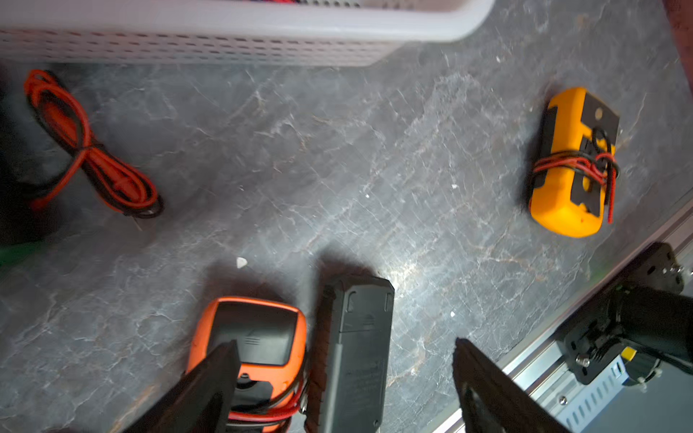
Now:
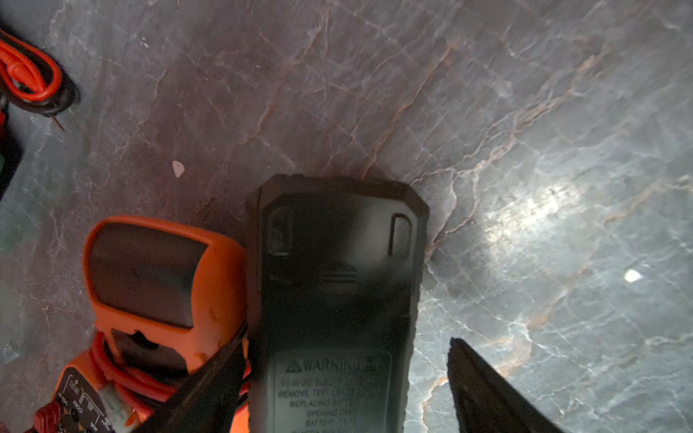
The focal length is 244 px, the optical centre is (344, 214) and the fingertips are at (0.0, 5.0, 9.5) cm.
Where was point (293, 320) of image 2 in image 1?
[351, 345]
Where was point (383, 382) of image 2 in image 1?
[380, 375]
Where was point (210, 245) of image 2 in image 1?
[298, 312]
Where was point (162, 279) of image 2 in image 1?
[271, 336]
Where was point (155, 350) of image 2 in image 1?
[251, 387]
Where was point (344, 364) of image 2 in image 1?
[367, 367]
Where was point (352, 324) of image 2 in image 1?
[372, 345]
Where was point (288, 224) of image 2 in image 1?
[354, 298]
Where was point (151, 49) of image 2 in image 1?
[244, 192]
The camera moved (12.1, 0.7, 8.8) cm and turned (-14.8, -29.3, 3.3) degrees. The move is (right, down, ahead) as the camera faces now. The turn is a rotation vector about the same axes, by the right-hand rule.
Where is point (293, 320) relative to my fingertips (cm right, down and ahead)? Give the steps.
Same point in image 1: (351, 345)
Lens distortion: small
Corrected for the turn = (351, 345) rotated by (14.8, 29.3, -3.3) degrees = (489, 281)
Parallax in x = 489 − 293 = 196 px
Pixels from centre = 489 − 344 = 145 px
Depth = (focal length × move right − pixels from centre × move ahead) ÷ parallax = (244 × 12.1 − 145 × 8.8) ÷ 196 = (2952.4 − 1276) ÷ 196 = 1676.4 ÷ 196 = 8.6 cm
Right of the camera ≈ -1.8 cm
Down from the camera ≈ 3.5 cm
Offset = (right, down, depth) − fingertips = (-1.8, 3.5, 8.6) − (0.0, 5.0, 9.5) = (-1.8, -1.5, -0.9) cm
Would closing now pinch that exact spot? no
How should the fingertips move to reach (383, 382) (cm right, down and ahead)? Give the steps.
Same point in image 1: (380, 375)
Lens distortion: small
Corrected for the turn = (380, 375) rotated by (14.8, 29.3, -3.3) degrees = (525, 315)
Parallax in x = 525 − 383 = 142 px
Pixels from centre = 525 − 344 = 181 px
Depth = (focal length × move right − pixels from centre × move ahead) ÷ parallax = (244 × 12.1 − 181 × 8.8) ÷ 142 = (2952.4 − 1592.8) ÷ 142 = 1359.6 ÷ 142 = 9.6 cm
Right of the camera ≈ 1.6 cm
Down from the camera ≈ 6.2 cm
Offset = (right, down, depth) − fingertips = (1.6, 6.2, 9.6) − (0.0, 5.0, 9.5) = (1.6, 1.2, 0.1) cm
Would closing now pinch that exact spot? maybe
